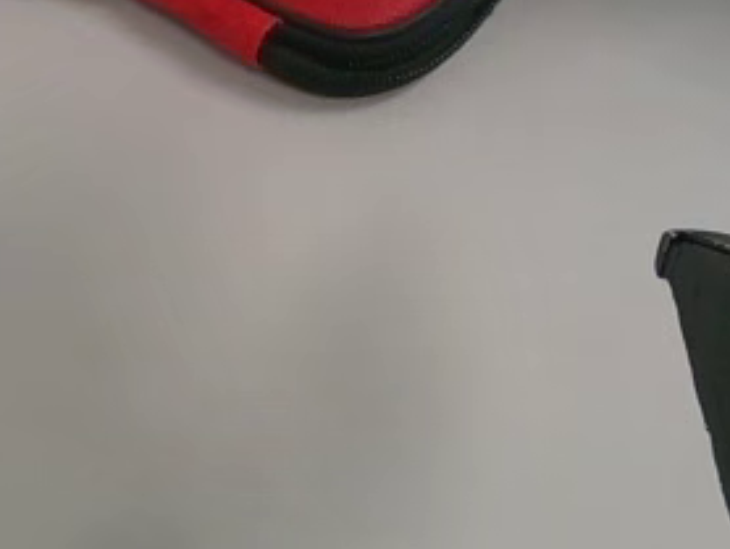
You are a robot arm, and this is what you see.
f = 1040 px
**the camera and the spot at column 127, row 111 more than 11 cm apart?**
yep

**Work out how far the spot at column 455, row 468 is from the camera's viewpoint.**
18.2 cm

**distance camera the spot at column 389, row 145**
23.1 cm

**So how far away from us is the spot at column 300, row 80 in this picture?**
23.1 cm

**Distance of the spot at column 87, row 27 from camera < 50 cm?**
yep

